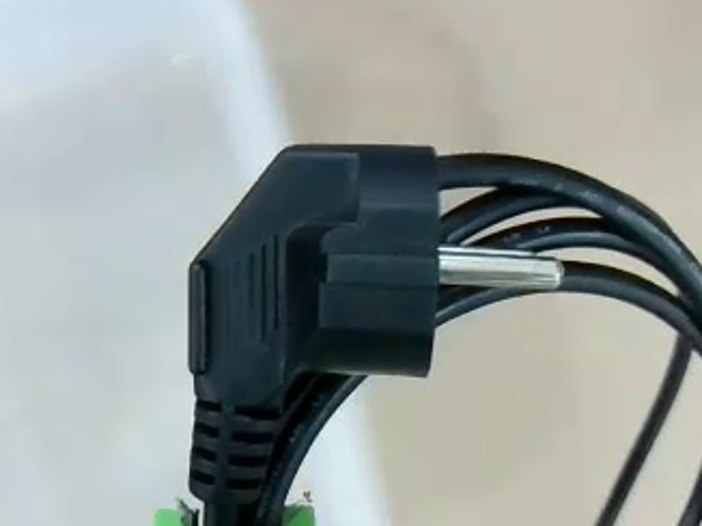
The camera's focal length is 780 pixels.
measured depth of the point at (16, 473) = 37.2 cm
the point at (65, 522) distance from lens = 37.4 cm
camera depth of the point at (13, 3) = 29.0 cm
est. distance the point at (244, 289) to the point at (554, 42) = 34.3 cm
